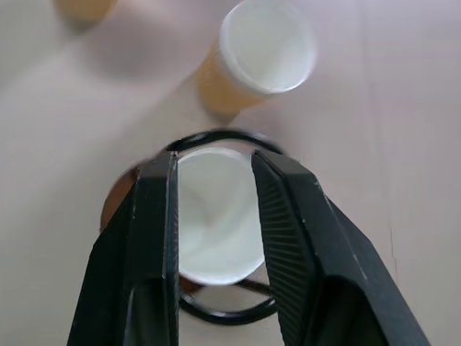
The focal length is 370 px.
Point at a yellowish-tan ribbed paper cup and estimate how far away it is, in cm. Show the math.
Location: (271, 63)
Edge pixels: (233, 9), (270, 96)
Apparent size = sqrt((270 - 233)^2 + (96 - 9)^2) = 95 px
Real size ≈ 6.8 cm
Depth = focal length * real size / apparent size = 370 * 6.8 / 95 = 26.5 cm
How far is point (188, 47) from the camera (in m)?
0.332
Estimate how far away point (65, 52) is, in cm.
29.7
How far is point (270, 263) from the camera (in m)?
0.082
